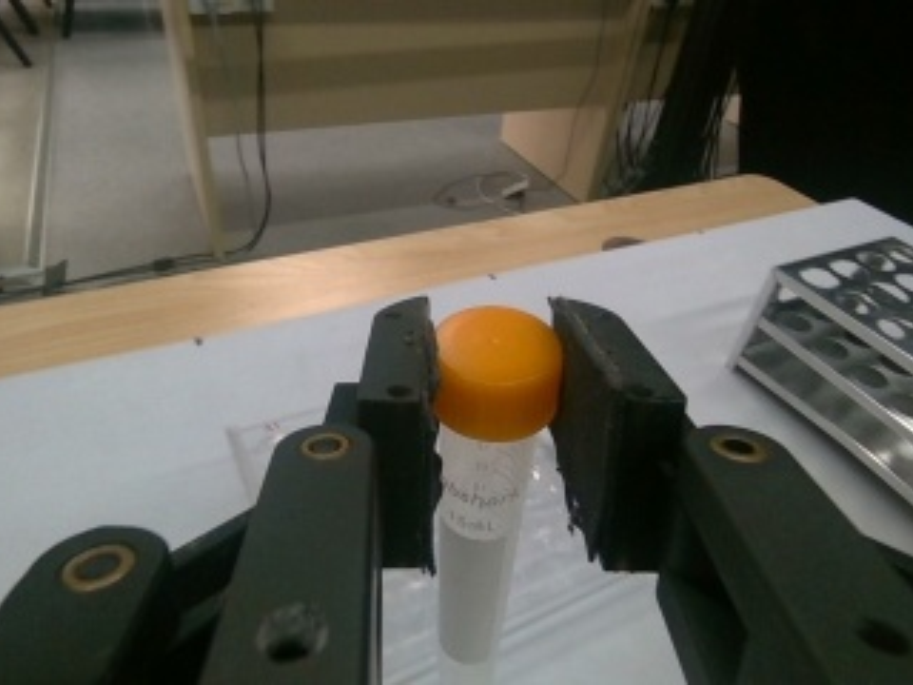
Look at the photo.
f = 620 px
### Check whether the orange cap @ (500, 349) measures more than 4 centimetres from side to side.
No.

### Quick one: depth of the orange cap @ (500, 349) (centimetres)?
9.6 centimetres.

